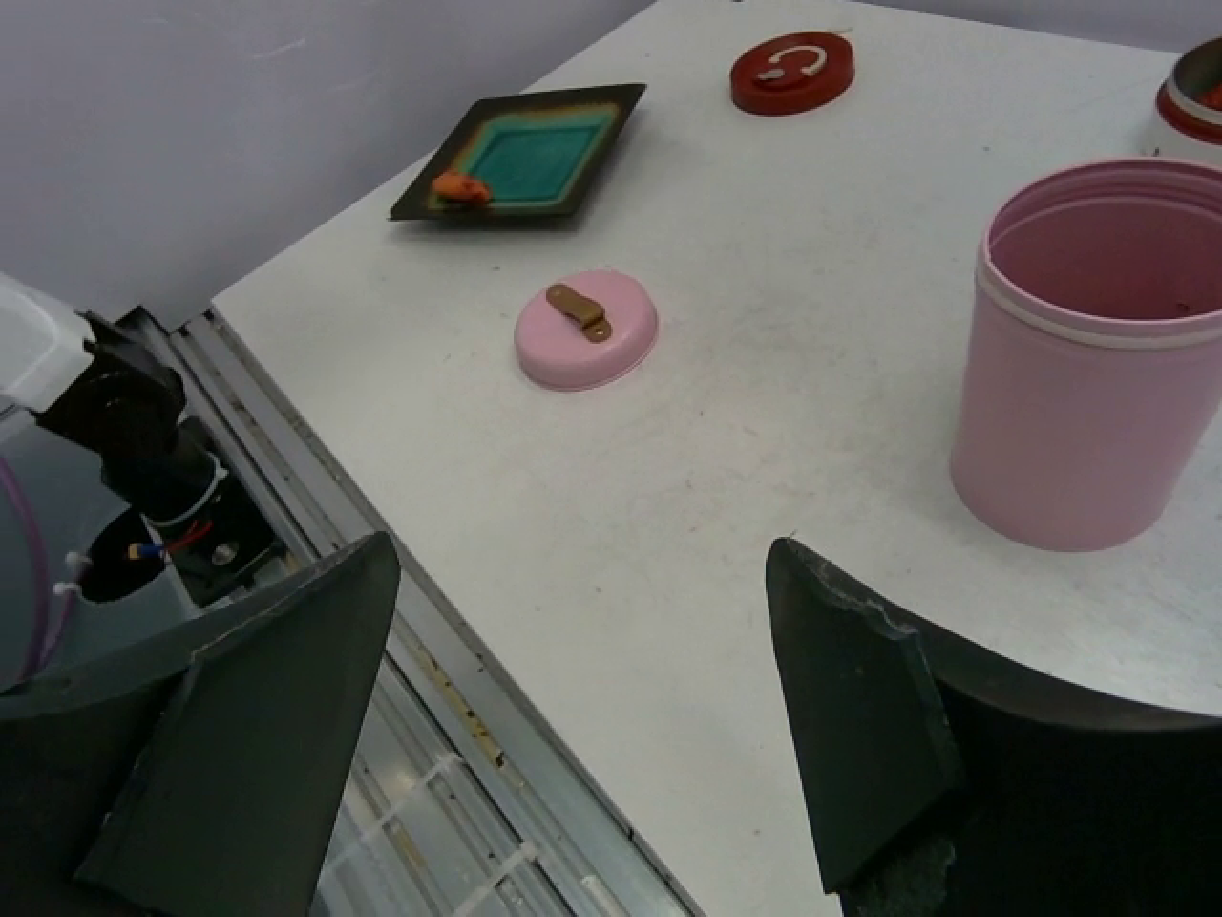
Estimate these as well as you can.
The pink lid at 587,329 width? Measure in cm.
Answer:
I'd put it at 10.3 cm.
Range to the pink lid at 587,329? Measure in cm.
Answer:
Maybe 53.6 cm.
